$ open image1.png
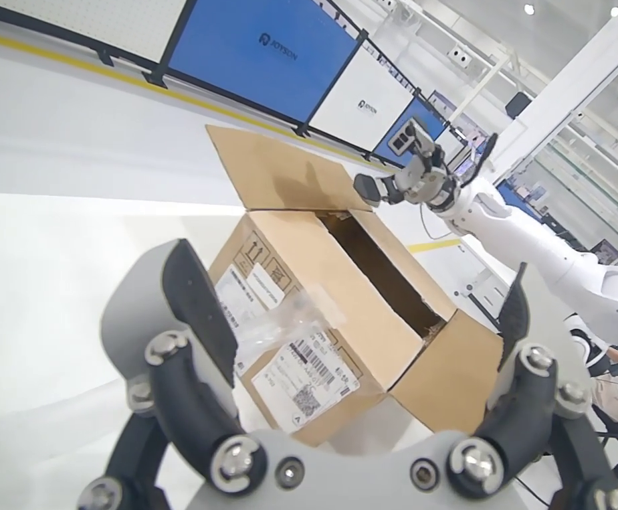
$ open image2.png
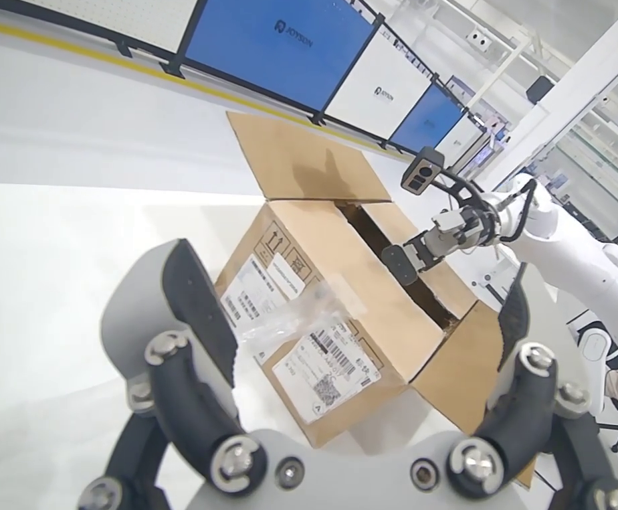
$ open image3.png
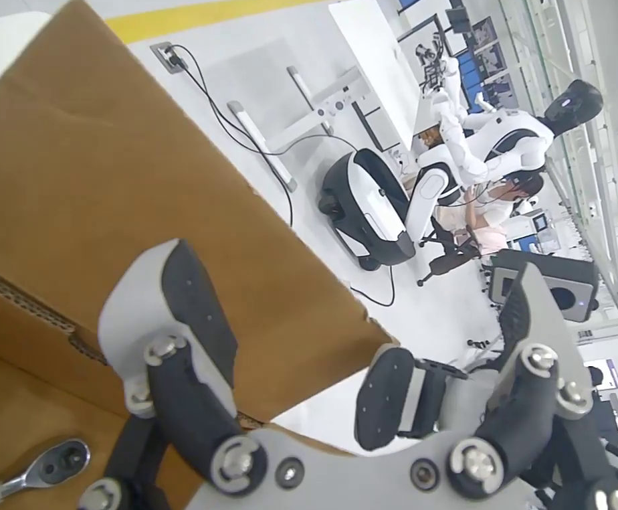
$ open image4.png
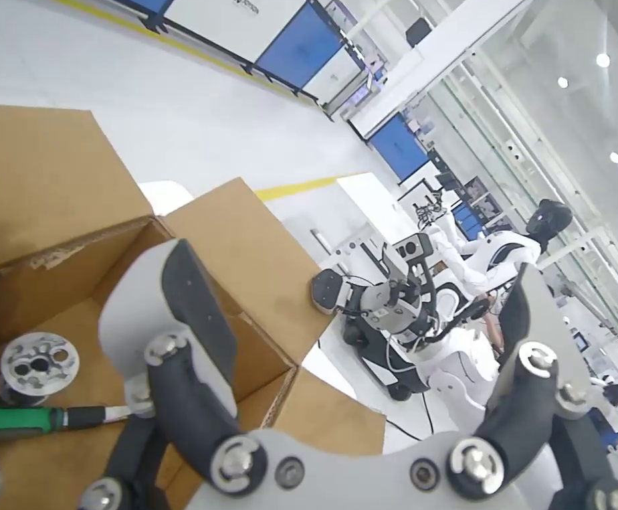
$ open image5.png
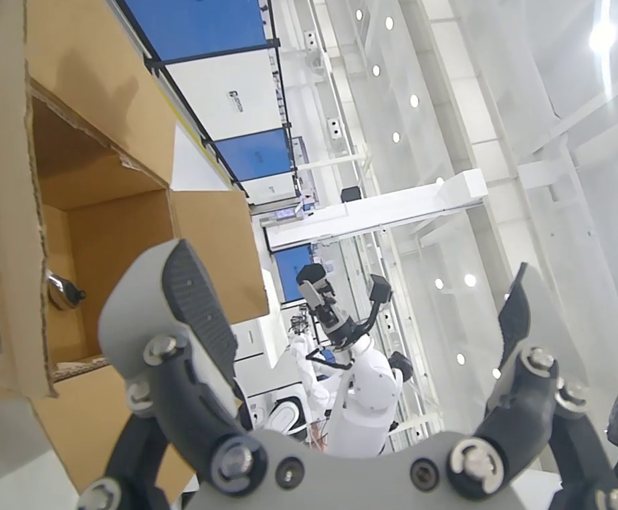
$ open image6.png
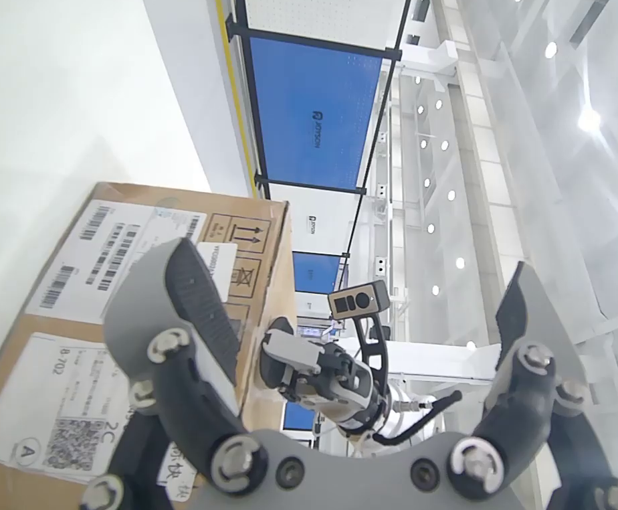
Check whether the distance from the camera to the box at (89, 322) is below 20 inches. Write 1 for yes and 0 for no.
1

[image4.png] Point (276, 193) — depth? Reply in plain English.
Seen from the camera, point (276, 193) lies at a depth of 100.0 inches.

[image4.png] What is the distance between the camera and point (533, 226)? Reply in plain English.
From where the picture was taken, point (533, 226) is about 63.7 inches away.

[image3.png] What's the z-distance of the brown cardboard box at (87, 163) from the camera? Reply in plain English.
From where the picture was taken, the brown cardboard box at (87, 163) is about 5.0 inches away.

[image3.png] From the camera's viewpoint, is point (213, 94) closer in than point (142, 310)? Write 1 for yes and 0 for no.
0

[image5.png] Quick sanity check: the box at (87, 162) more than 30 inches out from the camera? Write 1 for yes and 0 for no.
0

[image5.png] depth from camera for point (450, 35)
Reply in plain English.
The range from the camera to point (450, 35) is 192.8 inches.

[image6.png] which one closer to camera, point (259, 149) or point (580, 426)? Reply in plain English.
Between point (259, 149) and point (580, 426), the one more in the foreground is point (580, 426).

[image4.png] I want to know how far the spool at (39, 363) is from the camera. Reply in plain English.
Along the camera's viewing axis, the spool at (39, 363) is 12.0 inches out.

